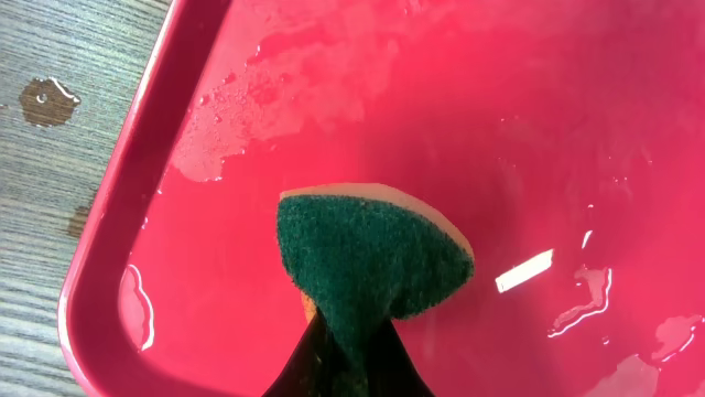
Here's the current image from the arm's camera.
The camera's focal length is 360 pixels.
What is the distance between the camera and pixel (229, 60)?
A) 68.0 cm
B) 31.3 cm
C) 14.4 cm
C
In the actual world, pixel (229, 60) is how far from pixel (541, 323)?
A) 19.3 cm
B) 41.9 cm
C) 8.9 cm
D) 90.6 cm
A
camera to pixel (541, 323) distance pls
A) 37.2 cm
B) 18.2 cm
B
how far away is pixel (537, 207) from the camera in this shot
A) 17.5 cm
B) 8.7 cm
A
